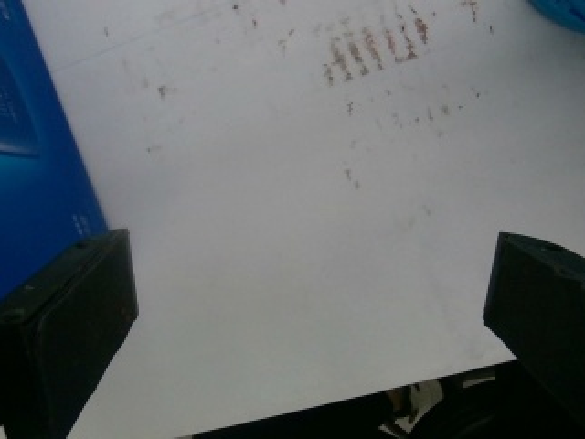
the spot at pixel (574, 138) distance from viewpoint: 27 centimetres
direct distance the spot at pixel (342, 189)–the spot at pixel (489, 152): 10 centimetres
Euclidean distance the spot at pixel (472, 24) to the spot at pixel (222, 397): 32 centimetres
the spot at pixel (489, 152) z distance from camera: 28 centimetres
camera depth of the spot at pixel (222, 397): 31 centimetres
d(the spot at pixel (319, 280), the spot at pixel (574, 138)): 20 centimetres
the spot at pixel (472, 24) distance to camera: 27 centimetres
